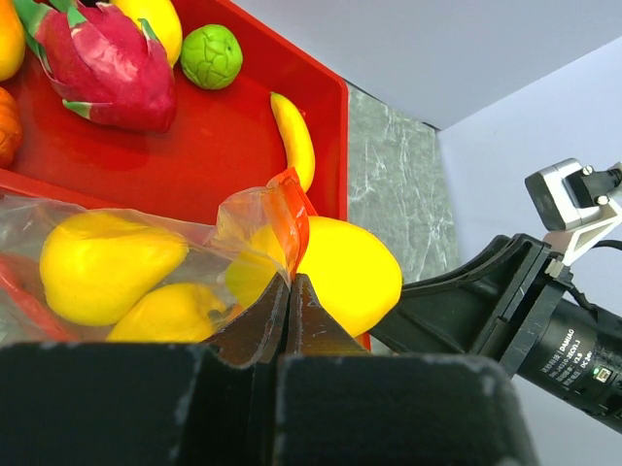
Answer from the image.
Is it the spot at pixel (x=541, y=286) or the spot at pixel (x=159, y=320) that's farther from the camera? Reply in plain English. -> Of the spot at pixel (x=541, y=286) and the spot at pixel (x=159, y=320), the more distant from the viewpoint is the spot at pixel (x=159, y=320).
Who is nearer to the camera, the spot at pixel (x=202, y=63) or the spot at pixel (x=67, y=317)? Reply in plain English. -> The spot at pixel (x=202, y=63) and the spot at pixel (x=67, y=317) differ in depth, and the closer of them is the spot at pixel (x=67, y=317).
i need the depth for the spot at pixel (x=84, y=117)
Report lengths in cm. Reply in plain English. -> Seen from the camera, the spot at pixel (x=84, y=117) lies at a depth of 36.2 cm.
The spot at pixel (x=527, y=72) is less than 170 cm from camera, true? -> yes
